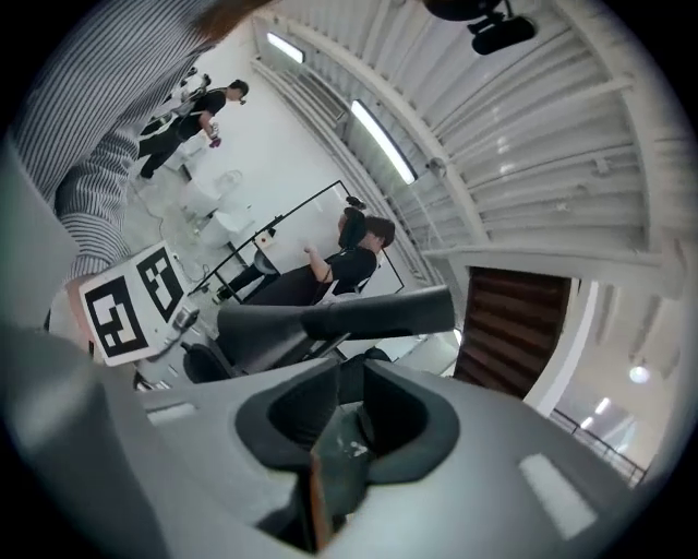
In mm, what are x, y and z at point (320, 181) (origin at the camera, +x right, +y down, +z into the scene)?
(-553, -1767, 2729)

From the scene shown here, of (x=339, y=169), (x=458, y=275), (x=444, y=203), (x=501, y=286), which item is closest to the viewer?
(x=501, y=286)

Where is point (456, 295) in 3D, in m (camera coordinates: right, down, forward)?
(1.880, 0.296, 2.628)

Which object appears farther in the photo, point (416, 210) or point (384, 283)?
point (416, 210)

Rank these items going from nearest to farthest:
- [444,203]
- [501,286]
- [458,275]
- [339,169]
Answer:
[501,286], [444,203], [458,275], [339,169]

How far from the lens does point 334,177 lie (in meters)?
2.771

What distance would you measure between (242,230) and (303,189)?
4.187 feet

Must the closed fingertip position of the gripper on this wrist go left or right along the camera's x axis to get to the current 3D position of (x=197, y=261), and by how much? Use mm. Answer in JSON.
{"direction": "left", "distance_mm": 1994}

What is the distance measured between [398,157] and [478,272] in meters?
1.784

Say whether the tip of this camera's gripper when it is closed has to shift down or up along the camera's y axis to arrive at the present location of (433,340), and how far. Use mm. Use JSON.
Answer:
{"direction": "down", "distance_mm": 1448}

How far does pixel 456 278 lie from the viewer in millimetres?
2410

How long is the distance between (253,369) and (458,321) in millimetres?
3728

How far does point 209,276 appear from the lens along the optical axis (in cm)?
118.6

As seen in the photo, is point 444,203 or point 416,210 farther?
point 416,210

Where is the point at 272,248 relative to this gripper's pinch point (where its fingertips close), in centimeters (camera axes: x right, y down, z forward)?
(-62.5, -29.7, 113.9)

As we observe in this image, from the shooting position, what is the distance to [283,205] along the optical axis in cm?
265.9

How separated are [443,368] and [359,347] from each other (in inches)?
70.99

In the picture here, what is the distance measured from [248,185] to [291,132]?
129.3cm

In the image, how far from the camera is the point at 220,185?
212.8 centimetres

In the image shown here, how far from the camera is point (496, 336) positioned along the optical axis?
1.687 m

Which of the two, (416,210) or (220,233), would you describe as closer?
(220,233)

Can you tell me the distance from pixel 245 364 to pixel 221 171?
3.608m

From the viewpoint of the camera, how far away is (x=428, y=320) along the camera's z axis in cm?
12.9

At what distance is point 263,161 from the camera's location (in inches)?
93.95

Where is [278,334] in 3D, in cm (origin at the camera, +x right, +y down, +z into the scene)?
(-8.2, 6.4, 17.4)

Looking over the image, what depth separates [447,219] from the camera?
6.664 feet

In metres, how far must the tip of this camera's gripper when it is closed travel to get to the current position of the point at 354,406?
2.711
